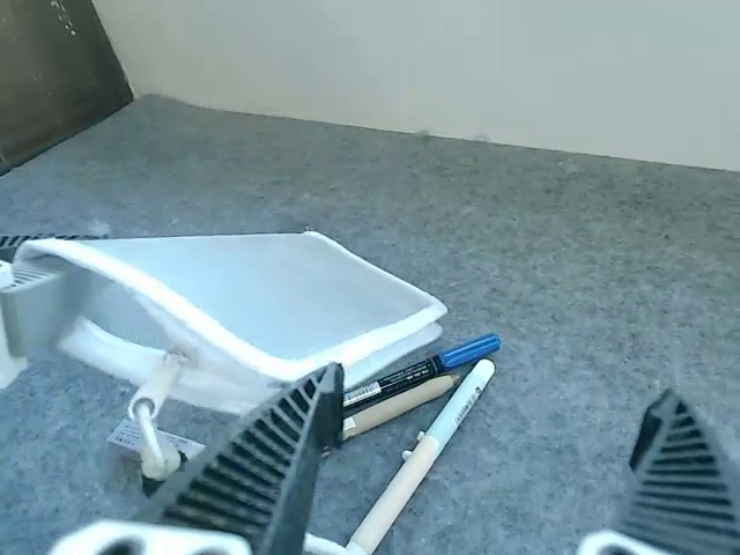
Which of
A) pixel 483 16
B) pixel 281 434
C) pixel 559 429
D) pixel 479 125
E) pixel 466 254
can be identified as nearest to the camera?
pixel 281 434

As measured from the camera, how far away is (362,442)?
0.947ft

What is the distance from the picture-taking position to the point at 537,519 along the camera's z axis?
0.247m

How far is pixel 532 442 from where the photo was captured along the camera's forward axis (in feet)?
0.904

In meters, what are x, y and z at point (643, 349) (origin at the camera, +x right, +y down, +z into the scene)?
(0.156, 0.043, 0.314)

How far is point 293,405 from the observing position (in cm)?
10.9

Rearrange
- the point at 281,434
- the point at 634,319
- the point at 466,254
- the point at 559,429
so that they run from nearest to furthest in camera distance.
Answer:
the point at 281,434, the point at 559,429, the point at 634,319, the point at 466,254

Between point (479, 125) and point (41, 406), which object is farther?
point (479, 125)

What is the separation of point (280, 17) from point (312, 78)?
6.7 centimetres

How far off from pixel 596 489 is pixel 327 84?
480 mm

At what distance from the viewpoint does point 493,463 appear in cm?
27.0

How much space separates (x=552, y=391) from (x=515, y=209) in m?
0.187

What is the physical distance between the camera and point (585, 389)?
297 millimetres

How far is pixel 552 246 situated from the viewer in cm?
39.6

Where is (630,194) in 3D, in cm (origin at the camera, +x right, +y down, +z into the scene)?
(20.4, -6.9, 43.3)

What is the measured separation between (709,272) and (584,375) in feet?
0.430

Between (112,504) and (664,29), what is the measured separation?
19.38 inches

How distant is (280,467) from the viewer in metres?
0.094

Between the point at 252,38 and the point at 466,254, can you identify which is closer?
the point at 466,254

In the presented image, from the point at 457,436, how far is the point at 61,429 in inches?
9.53

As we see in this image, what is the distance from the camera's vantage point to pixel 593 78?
1.465 feet

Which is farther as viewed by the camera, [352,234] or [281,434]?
[352,234]

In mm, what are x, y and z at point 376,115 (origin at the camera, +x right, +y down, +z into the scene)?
(-8, -179, 571)
